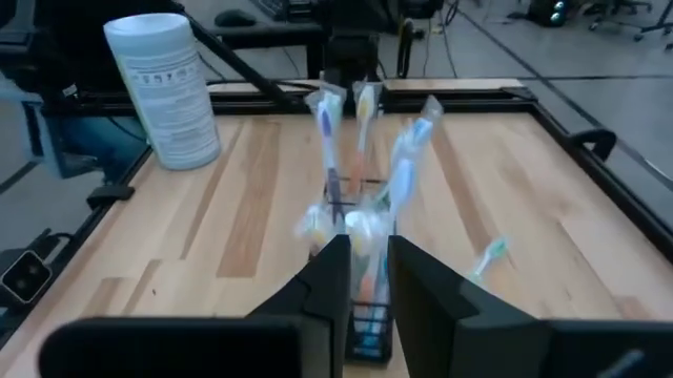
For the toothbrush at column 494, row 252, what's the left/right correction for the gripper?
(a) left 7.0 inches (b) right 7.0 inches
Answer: b
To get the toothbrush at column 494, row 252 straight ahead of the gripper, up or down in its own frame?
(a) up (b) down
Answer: b
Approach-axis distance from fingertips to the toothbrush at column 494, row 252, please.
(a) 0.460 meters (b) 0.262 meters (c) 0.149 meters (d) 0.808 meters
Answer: b
